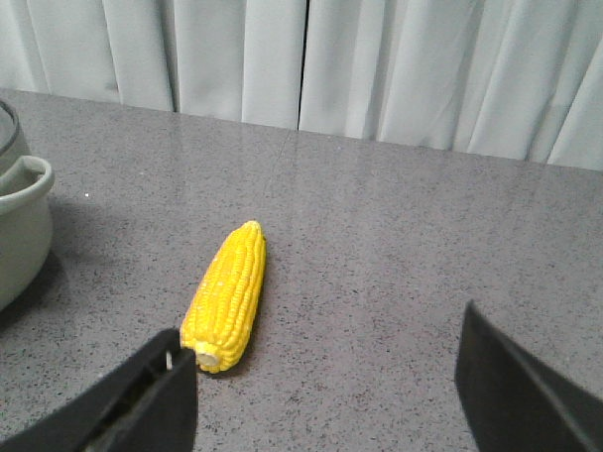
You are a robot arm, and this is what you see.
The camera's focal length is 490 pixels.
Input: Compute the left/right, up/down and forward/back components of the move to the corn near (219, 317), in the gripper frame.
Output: Left: 7.5 cm, down: 12.1 cm, forward: 21.9 cm
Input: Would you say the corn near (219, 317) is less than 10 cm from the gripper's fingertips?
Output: Nope
